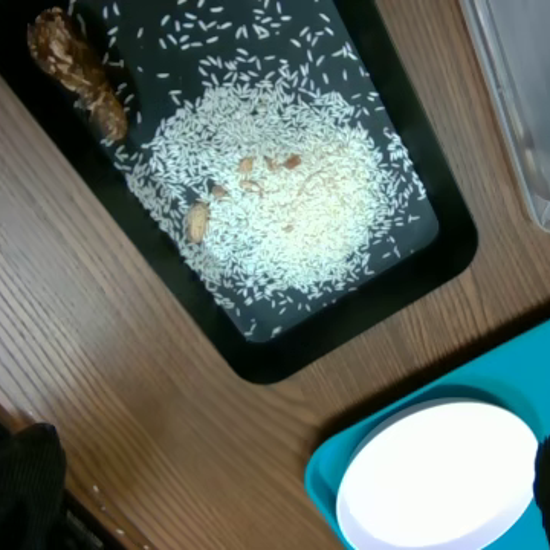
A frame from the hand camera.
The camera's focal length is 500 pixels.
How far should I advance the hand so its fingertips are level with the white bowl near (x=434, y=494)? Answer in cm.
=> 25.1 cm.
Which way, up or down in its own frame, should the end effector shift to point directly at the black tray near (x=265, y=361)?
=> Down.
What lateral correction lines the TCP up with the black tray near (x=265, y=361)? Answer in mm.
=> Left 28 mm.
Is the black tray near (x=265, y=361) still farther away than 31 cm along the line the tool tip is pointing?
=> No.
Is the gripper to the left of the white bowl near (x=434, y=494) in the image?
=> Yes.
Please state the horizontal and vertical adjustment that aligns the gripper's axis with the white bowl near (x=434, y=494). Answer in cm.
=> Right 12.0 cm and down 30.9 cm.
